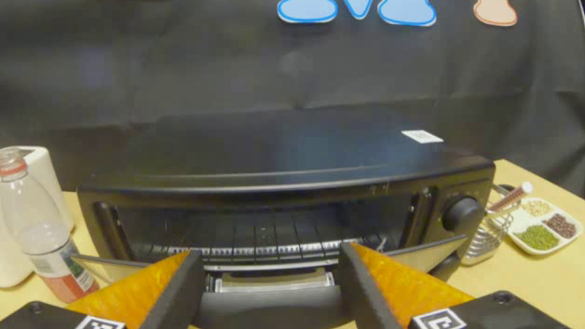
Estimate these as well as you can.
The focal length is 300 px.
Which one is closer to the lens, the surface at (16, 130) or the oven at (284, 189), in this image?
oven at (284, 189)
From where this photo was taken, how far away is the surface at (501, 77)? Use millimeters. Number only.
615
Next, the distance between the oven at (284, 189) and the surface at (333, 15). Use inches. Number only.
18.0
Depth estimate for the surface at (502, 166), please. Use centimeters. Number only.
66.4
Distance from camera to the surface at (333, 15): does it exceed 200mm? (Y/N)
Y
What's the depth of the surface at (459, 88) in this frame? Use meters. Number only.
0.602
